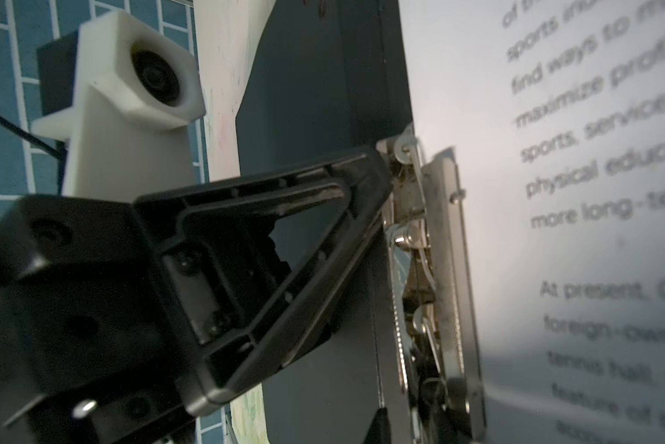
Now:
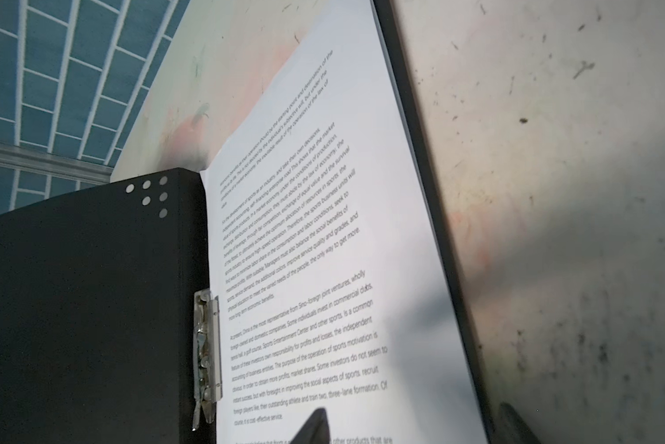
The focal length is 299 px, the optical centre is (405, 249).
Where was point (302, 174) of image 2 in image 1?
out of view
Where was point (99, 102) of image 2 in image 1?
out of view
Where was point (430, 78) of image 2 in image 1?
out of view
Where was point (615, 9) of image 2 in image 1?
out of view
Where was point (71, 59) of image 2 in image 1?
out of view
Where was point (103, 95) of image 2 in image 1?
out of view
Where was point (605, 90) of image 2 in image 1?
out of view
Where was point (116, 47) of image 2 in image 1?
out of view
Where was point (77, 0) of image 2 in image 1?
out of view
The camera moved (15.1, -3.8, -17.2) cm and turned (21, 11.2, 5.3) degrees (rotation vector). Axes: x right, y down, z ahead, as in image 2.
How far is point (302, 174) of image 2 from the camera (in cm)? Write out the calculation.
Same point in image 1: out of view, so can't triangulate
Depth by eye ≈ 17.3 cm
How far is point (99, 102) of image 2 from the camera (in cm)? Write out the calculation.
Same point in image 1: out of view, so can't triangulate
Depth by eye ≈ 52.8 cm
